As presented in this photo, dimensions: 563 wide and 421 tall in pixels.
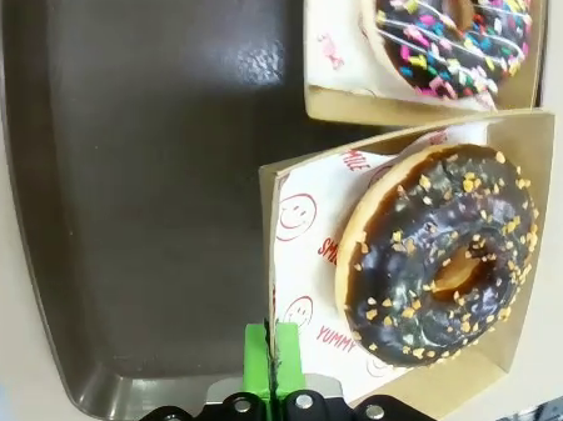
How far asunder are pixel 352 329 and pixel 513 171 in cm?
8.3

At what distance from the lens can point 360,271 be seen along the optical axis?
0.145m

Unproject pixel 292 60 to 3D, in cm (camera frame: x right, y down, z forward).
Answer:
(0.5, -7.7, 22.4)

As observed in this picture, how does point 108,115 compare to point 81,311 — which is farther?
point 81,311

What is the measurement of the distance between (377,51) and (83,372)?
0.255 metres

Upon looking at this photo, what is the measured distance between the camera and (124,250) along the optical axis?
24.5cm

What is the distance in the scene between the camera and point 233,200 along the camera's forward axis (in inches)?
9.63

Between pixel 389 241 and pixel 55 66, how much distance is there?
0.181 meters

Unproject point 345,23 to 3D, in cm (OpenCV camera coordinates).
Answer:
(3.2, -9.4, 21.3)

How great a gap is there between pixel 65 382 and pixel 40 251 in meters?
0.088

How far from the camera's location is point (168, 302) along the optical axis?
0.855 feet

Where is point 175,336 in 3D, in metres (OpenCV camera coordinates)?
(-0.066, 0.079, 0.270)

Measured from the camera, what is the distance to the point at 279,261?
0.154m

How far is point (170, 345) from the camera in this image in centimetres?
27.2

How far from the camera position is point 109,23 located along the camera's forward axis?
201 millimetres

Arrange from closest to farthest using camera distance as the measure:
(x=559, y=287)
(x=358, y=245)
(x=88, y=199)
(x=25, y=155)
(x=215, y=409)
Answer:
(x=215, y=409)
(x=358, y=245)
(x=25, y=155)
(x=88, y=199)
(x=559, y=287)

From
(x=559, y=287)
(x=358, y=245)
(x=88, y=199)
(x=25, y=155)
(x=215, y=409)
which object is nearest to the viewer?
(x=215, y=409)

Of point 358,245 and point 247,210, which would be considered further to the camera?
point 247,210

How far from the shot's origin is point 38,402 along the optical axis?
0.911 feet

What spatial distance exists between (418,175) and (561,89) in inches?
7.82

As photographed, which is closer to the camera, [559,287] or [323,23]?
[323,23]

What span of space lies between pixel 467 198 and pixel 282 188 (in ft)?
0.206

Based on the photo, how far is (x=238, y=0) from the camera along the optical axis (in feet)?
0.683
